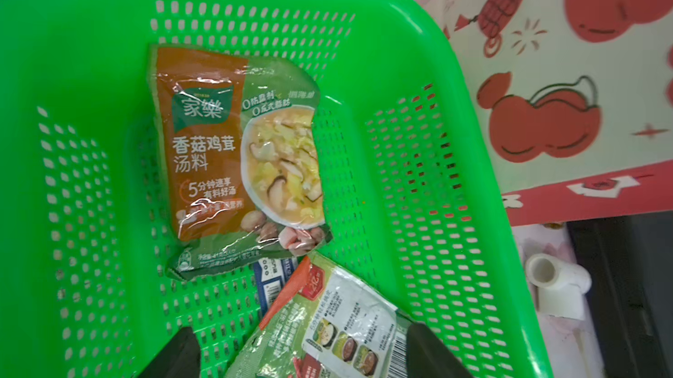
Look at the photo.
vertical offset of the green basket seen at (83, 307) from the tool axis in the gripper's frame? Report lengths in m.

0.028 m down

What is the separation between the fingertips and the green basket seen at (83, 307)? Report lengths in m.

0.110 m

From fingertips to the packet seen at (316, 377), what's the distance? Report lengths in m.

0.156 m

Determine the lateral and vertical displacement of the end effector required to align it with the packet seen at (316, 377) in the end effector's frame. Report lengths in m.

0.009 m right, 0.138 m down

